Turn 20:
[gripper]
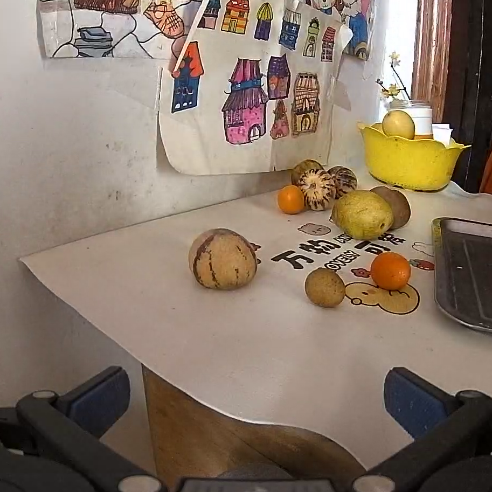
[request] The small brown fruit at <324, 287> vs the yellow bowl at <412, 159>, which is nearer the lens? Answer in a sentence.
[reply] The closer one is the small brown fruit.
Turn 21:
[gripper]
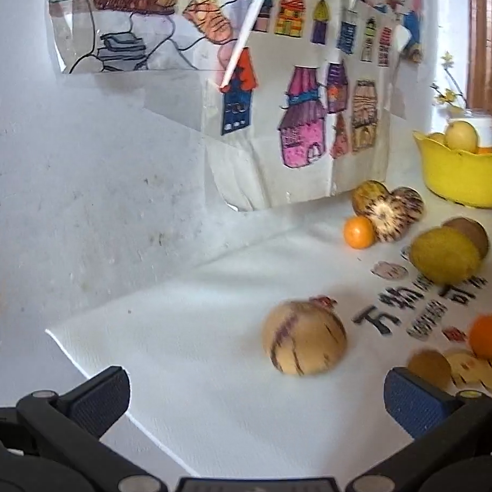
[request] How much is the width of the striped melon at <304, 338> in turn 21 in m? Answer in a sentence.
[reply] I'd estimate 0.051 m.
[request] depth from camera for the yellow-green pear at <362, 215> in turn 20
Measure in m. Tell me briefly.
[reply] Roughly 0.394 m from the viewpoint.
